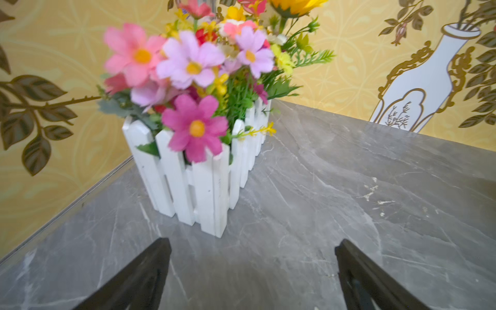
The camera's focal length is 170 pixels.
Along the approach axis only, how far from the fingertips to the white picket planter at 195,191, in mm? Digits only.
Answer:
64
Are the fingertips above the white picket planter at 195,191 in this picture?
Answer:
no
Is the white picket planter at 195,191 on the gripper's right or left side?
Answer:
left
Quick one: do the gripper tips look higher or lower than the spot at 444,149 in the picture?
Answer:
lower
